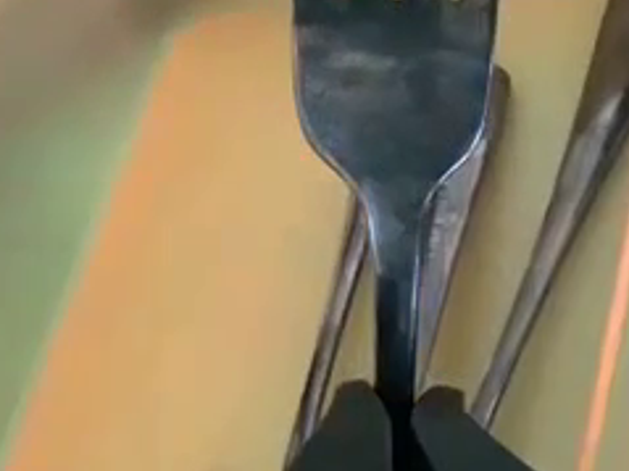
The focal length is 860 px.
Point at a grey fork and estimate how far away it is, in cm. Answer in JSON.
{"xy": [390, 51], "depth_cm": 10.4}
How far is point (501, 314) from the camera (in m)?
0.180
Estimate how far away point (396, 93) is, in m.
0.104
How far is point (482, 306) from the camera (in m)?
0.183
